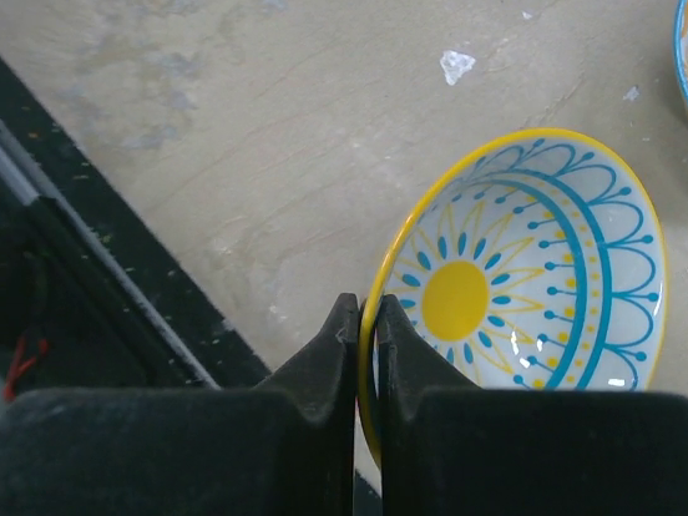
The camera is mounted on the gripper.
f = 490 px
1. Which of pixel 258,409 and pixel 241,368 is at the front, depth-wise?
Pixel 258,409.
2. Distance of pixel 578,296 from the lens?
Approx. 0.175 metres.
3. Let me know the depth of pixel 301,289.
Approx. 0.258 metres.
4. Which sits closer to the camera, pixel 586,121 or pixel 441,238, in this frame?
Pixel 441,238.
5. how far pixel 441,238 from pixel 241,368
Approx. 0.152 metres.
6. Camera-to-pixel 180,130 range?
Approx. 0.278 metres.
